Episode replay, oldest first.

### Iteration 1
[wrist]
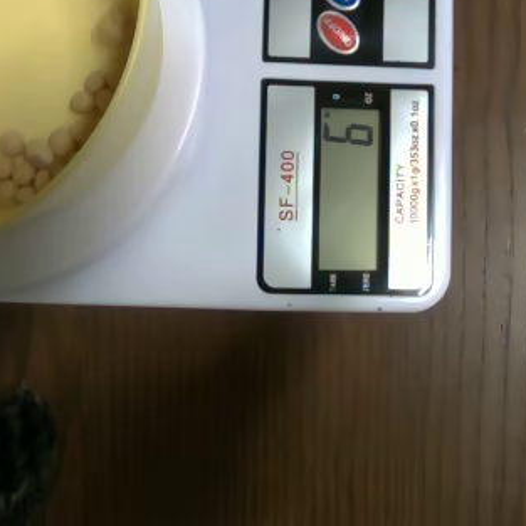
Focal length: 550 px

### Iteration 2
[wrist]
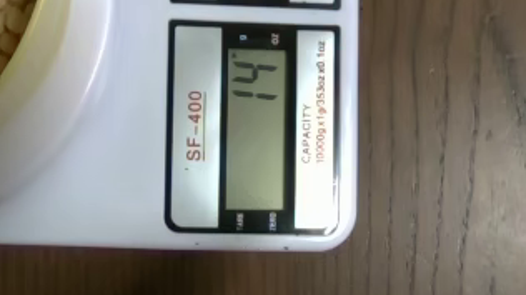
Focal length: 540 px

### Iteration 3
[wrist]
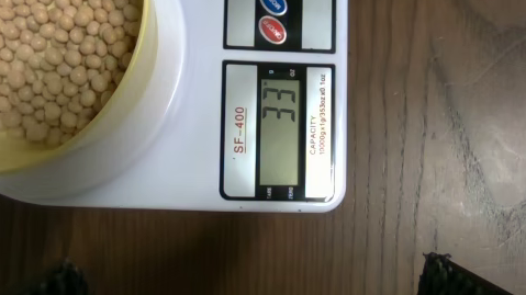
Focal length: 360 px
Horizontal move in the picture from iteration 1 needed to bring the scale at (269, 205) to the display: right.
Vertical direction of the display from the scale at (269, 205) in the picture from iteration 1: up
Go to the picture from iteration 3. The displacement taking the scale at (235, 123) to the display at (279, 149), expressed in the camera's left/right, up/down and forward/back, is 2 centimetres to the right, 1 centimetre down and 0 centimetres back.
